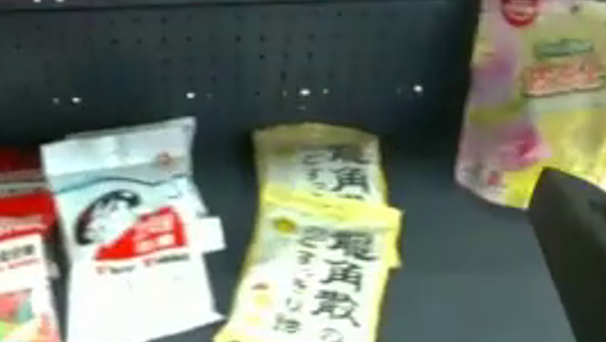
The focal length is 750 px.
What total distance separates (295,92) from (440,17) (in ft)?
0.534

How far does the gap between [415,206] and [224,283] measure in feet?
0.746

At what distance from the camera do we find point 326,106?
84.3 cm

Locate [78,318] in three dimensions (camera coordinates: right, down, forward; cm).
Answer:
(-19.9, 13.1, 64.1)

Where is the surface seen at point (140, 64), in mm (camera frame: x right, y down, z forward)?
(-171, -110, 776)

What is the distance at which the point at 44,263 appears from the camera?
65.3 cm

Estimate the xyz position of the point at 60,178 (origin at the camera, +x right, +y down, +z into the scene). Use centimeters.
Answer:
(-23.7, 0.8, 71.0)

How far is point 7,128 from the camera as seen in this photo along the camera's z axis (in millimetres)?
799

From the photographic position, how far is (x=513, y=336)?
0.710 m

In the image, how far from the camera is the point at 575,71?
76.0 cm

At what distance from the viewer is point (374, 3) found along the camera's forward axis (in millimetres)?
770

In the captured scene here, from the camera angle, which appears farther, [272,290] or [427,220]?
[427,220]

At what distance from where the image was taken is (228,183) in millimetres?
793

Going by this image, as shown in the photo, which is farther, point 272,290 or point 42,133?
point 42,133

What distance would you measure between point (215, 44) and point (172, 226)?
200mm

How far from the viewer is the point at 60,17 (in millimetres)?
731

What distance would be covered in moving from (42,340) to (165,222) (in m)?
0.156

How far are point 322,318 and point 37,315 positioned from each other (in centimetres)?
25.1

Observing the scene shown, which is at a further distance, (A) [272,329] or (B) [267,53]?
(B) [267,53]

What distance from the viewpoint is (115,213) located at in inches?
27.24

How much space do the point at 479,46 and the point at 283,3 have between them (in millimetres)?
190
